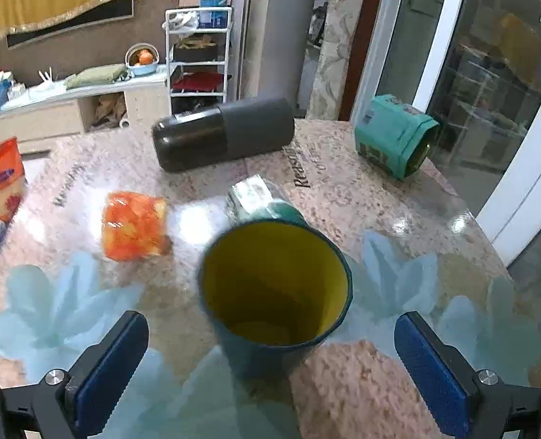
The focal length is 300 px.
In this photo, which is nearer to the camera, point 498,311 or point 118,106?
point 498,311

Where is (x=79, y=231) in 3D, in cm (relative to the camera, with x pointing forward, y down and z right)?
(28.9, 1.2, -22.1)

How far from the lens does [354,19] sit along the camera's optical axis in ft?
3.738

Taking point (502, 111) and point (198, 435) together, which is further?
point (502, 111)

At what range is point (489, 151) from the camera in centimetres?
192.5

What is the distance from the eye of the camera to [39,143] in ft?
5.098

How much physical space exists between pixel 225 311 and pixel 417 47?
167.6 centimetres

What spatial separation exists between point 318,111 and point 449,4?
0.931 meters

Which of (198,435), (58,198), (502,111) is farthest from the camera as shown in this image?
(502,111)

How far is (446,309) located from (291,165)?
0.899 feet

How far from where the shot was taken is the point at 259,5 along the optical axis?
3.953 ft

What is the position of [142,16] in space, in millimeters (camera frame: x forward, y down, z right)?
(1419, -1305, -818)

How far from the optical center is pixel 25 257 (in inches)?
9.96

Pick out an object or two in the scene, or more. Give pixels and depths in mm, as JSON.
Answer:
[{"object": "cup", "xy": [275, 295], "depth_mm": 216}]

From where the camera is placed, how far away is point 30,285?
231mm

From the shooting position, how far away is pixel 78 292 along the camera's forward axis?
0.783 ft

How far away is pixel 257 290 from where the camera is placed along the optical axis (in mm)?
211

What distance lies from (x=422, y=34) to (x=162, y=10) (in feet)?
5.041
